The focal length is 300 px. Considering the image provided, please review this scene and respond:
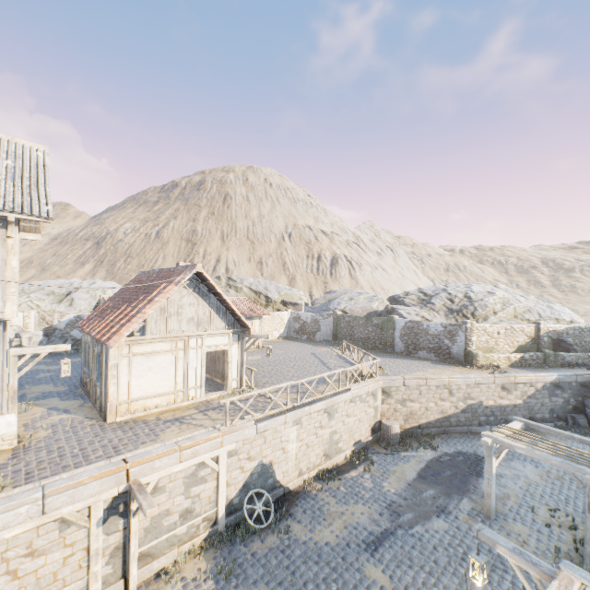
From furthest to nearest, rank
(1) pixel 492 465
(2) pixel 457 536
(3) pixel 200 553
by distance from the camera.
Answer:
(1) pixel 492 465, (2) pixel 457 536, (3) pixel 200 553

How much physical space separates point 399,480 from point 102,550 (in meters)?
11.2

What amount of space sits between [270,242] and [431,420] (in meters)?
56.5

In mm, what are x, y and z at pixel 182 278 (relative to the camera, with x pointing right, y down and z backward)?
(-4513, -645, -11789)

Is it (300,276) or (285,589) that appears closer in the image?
(285,589)

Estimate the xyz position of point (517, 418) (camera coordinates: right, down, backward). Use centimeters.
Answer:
(955, 528, -1265)

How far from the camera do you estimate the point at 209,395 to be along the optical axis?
13.6 m

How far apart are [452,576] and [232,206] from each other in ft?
256

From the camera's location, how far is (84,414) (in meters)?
11.6

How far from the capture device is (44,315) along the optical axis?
76.9 ft

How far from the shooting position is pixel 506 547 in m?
6.16

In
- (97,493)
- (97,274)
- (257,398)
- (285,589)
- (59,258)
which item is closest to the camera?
(97,493)

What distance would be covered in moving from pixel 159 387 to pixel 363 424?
34.8ft

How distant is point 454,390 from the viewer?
18.0 metres

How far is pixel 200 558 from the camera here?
908 cm

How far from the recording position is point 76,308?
26.0 meters

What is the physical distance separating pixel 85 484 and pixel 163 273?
9111mm

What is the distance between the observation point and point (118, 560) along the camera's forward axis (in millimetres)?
7996

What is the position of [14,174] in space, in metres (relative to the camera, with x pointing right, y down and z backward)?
(-8.88, -3.81, -9.34)

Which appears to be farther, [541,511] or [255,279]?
[255,279]

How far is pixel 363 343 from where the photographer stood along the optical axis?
28.1 meters

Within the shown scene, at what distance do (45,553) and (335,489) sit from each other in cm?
960

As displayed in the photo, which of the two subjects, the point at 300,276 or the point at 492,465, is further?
the point at 300,276
